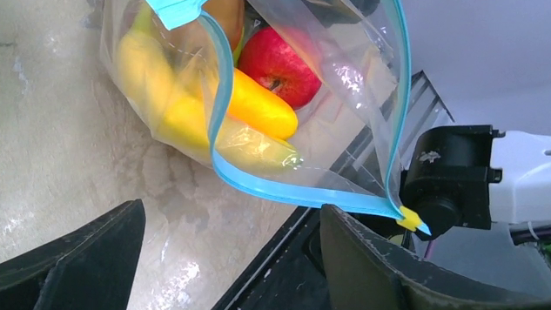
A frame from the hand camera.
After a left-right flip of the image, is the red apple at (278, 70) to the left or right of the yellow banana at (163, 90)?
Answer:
left
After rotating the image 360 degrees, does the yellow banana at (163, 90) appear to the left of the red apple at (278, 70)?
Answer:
yes
